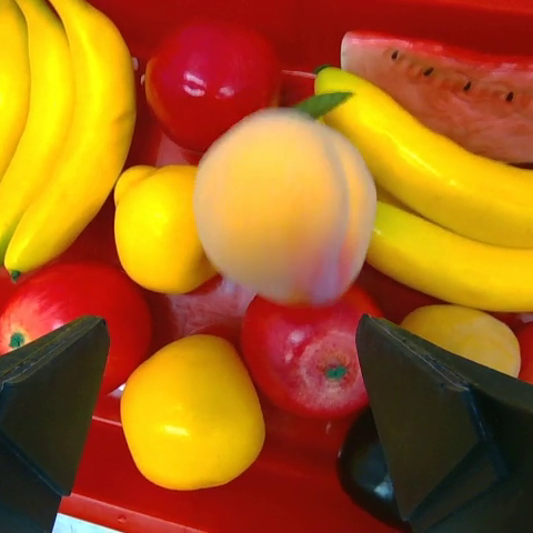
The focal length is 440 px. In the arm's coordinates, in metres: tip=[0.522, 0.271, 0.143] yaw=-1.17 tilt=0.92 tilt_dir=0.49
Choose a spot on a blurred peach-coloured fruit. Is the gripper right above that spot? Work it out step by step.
Blurred peach-coloured fruit: at (284, 204)
Where the gripper would land: (244, 308)
Error right in the picture ≈ 0.021 m
Error up in the picture ≈ 0.044 m
Picture right, in the arm's axes = (cos(yaw), sin(yaw)) = (cos(-1.17), sin(-1.17)) = (0.390, -0.921)
Picture up, in the arm's axes = (-sin(yaw), cos(yaw)) = (0.921, 0.390)
Move = error right × picture right + error up × picture up = 0.021 × (0.390, -0.921) + 0.044 × (0.921, 0.390) = (0.049, -0.002) m
New position = tip + move = (0.522, 0.271) + (0.049, -0.002) = (0.571, 0.269) m
Distance to move = √(0.049² + (-0.002)²) = 0.049 m
Lined up (within 0.02 m)? 0.049 ≥ 0.02, so no
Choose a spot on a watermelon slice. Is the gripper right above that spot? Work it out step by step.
Watermelon slice: at (479, 94)
Where the gripper would land: (244, 308)
Error right in the picture ≈ 0.120 m
Error up in the picture ≈ 0.109 m
Picture right, in the arm's axes = (cos(yaw), sin(yaw)) = (cos(-1.17), sin(-1.17)) = (0.390, -0.921)
Picture up, in the arm's axes = (-sin(yaw), cos(yaw)) = (0.921, 0.390)
Move = error right × picture right + error up × picture up = 0.120 × (0.390, -0.921) + 0.109 × (0.921, 0.390) = (0.147, -0.068) m
New position = tip + move = (0.522, 0.271) + (0.147, -0.068) = (0.669, 0.203) m
Distance to move = √(0.147² + (-0.068)²) = 0.162 m
Lined up (within 0.02 m)? 0.162 ≥ 0.02, so no
